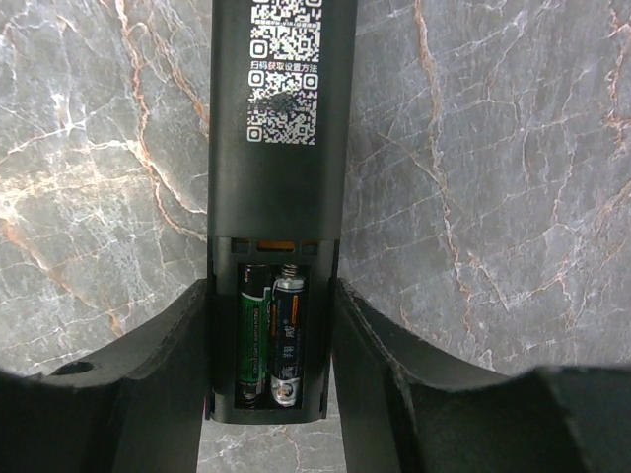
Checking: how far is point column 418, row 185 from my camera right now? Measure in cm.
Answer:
~15.7 centimeters
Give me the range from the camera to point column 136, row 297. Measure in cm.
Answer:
~15.4 centimeters
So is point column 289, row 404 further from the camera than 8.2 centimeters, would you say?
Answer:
Yep
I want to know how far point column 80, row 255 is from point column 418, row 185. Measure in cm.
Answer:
~12.3 centimeters
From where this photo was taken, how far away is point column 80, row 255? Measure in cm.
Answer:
~14.4 centimeters
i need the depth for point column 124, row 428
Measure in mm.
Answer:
~58 millimeters
